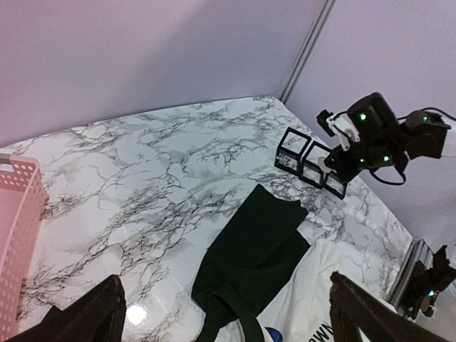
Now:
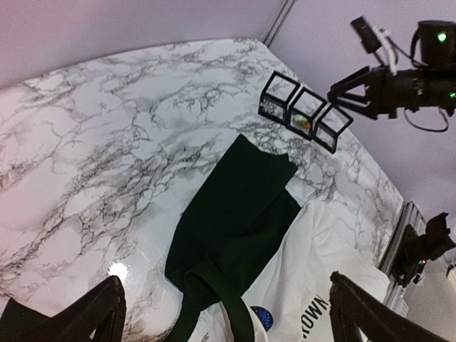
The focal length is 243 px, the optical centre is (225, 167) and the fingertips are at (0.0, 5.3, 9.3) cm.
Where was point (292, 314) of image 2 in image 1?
[300, 334]
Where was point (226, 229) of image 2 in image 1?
[244, 262]
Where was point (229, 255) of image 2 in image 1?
[246, 282]
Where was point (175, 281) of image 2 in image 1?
[200, 301]
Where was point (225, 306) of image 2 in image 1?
[241, 322]
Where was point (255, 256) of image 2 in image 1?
[269, 285]
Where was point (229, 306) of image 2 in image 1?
[244, 322]
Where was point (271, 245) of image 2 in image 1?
[282, 276]
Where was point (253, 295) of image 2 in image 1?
[266, 318]
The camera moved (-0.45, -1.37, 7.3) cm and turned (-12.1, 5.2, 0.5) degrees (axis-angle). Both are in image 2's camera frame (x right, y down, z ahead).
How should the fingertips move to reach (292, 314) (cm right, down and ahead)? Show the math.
Match in image 1: (300, 334)
Lens distortion: too large to triangulate
Depth ≈ 25.9 cm
Right of the camera ≈ 8.3 cm
Down from the camera ≈ 18.4 cm
From the fingertips = (right, down, depth) − fingertips = (8.3, 18.4, 25.9) − (0.0, 5.3, 9.3) = (8.3, 13.1, 16.6) cm
Between the fingers? no
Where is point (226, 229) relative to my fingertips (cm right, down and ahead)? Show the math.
Match in image 1: (244, 262)
Lens distortion: too large to triangulate
Depth ≈ 33.2 cm
Right of the camera ≈ 0.1 cm
Down from the camera ≈ 8.7 cm
From the fingertips = (right, down, depth) − fingertips = (0.1, 8.7, 33.2) − (0.0, 5.3, 9.3) = (0.1, 3.4, 23.9) cm
Between the fingers? no
